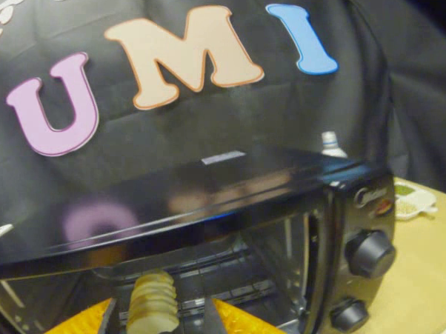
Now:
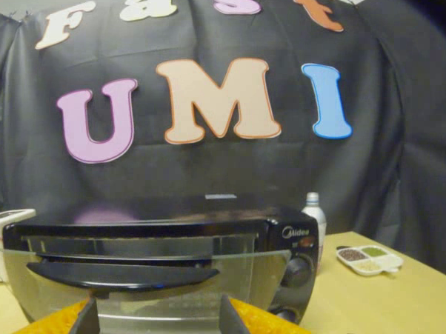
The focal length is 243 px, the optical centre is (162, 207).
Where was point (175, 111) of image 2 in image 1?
[139, 73]
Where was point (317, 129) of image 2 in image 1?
[302, 67]
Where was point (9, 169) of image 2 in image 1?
out of view
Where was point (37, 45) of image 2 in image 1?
out of view
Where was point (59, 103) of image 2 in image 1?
[9, 100]
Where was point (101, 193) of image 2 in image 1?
[80, 185]
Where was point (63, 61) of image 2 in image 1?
[2, 57]
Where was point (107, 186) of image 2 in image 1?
[85, 175]
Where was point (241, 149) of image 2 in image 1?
[224, 101]
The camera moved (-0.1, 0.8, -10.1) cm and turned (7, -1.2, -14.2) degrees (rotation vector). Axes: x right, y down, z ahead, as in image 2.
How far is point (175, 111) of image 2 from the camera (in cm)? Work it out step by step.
Same point in image 1: (139, 73)
Lens distortion: too large to triangulate
Depth ≈ 65.4 cm
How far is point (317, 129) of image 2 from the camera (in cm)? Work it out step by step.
Same point in image 1: (302, 67)
Lens distortion: too large to triangulate
Depth ≈ 60.4 cm
